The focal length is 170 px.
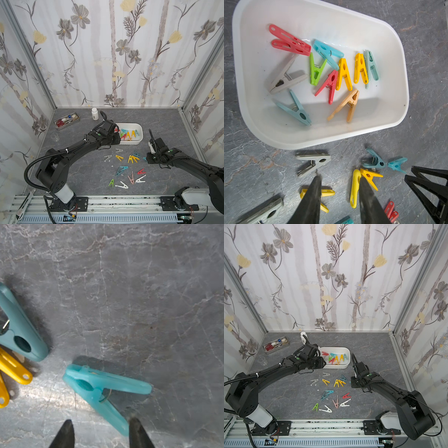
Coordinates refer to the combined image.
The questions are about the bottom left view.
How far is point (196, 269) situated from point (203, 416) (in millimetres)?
85

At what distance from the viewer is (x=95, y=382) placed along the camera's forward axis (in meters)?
0.111

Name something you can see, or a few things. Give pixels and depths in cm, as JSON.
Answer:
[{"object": "light-blue clothespin", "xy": [96, 388], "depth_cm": 11.2}]

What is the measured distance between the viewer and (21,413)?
12.9cm

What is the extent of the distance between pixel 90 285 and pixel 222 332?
8.6cm

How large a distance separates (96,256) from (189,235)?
57 millimetres

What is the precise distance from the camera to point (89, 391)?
0.367 ft

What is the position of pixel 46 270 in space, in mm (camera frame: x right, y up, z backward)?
(-46, 43, -117)

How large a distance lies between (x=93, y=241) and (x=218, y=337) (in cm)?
9.6

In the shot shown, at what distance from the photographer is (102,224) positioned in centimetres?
11.2

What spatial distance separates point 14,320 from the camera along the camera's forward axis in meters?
0.107

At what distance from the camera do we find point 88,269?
0.378ft

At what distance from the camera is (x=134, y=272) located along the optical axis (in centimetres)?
11.3

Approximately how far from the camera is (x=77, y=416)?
12.6 centimetres

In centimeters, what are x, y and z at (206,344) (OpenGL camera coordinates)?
(5.7, -0.4, -11.3)
